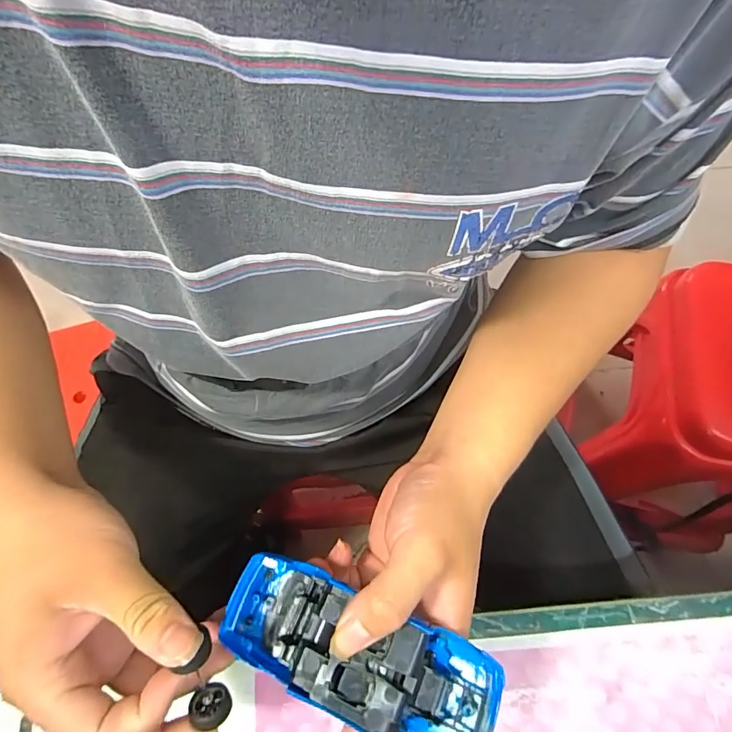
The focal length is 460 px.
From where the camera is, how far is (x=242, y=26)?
0.150 metres

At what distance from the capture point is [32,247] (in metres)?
0.216

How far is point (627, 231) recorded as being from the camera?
0.999 feet

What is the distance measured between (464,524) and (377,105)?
19.3cm

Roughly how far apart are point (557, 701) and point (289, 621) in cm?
20.5

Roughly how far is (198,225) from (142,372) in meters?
0.268

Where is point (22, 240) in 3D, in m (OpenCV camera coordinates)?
(-0.163, -0.059, 0.212)

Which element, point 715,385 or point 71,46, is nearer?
point 71,46

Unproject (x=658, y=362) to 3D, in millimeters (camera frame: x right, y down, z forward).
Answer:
(423, -3, 692)

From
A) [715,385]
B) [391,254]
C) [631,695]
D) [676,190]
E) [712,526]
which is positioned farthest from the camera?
[712,526]

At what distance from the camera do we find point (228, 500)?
0.491 meters

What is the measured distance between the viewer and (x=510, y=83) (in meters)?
0.177

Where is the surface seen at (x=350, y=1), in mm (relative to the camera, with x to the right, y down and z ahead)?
(-5, -115, 152)

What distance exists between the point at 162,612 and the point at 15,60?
0.219 metres

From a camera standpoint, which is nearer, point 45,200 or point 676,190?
point 45,200

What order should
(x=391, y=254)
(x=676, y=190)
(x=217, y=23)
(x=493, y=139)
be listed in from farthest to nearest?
(x=676, y=190), (x=391, y=254), (x=493, y=139), (x=217, y=23)

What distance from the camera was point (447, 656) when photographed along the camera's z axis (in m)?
0.219

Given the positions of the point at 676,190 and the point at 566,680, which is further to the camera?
the point at 566,680

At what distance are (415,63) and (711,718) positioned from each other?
42.7 centimetres

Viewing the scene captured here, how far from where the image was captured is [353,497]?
1071mm

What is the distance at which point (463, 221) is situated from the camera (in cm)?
21.9

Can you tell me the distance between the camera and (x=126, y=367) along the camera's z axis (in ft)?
1.404

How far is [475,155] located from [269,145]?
3.27 inches
